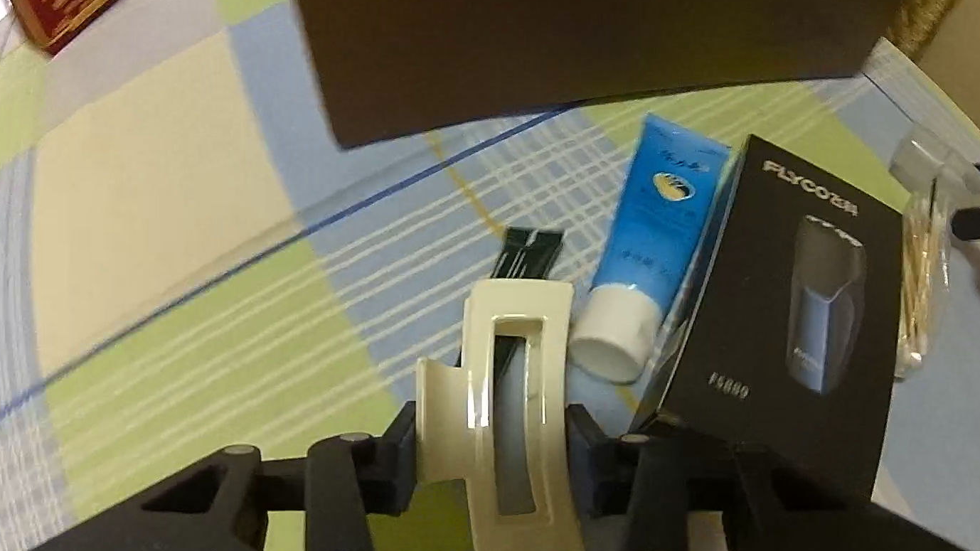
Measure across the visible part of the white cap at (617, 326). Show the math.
Real size ≈ 3.2 cm
Edges: (595, 374), (636, 288)
Size in the image = √((636 − 595)² + (374 − 288)²) = 95 px
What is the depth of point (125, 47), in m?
0.24
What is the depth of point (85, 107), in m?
0.22
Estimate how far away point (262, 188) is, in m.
0.20
